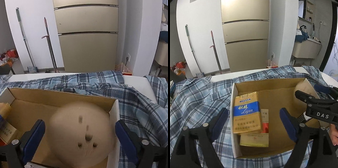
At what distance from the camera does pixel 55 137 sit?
90mm

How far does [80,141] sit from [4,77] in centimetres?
37.3

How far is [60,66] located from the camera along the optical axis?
5.323 feet

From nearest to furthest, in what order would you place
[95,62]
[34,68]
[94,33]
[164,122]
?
[164,122]
[94,33]
[95,62]
[34,68]

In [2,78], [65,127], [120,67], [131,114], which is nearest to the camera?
[65,127]

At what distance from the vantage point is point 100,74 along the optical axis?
0.283 metres

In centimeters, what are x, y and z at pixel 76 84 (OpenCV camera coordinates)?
(-1.7, 0.2, 24.0)

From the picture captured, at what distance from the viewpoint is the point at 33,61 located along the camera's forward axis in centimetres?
156.8

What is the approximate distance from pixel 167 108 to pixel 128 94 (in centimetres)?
9.7

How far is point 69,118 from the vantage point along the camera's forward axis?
100 millimetres

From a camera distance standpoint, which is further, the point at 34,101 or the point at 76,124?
the point at 34,101

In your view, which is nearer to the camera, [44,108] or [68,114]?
[68,114]

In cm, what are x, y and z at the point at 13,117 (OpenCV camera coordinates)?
(-15.2, 7.0, 17.7)

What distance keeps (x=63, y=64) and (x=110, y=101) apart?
0.929 meters

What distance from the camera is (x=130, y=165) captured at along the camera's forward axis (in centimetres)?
10.9

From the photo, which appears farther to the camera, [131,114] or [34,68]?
[34,68]

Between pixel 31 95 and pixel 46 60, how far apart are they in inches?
59.50

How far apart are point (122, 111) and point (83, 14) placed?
81.4 centimetres

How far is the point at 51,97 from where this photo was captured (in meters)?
0.185

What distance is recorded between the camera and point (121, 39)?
1299 millimetres

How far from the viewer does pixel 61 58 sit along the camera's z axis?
1.530 meters

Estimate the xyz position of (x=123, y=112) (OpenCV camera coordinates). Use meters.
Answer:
(0.077, 0.054, 0.184)

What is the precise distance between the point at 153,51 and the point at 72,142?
1214 mm
